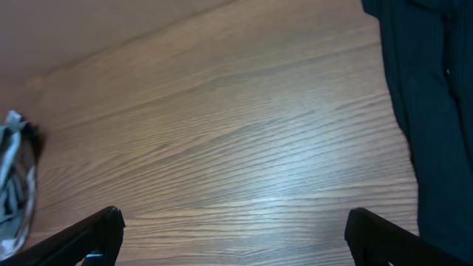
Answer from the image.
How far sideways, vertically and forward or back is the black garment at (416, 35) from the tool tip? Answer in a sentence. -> Move the gripper 250 mm right, 56 mm up and 285 mm forward.
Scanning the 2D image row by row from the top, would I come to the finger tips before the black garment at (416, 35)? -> No.
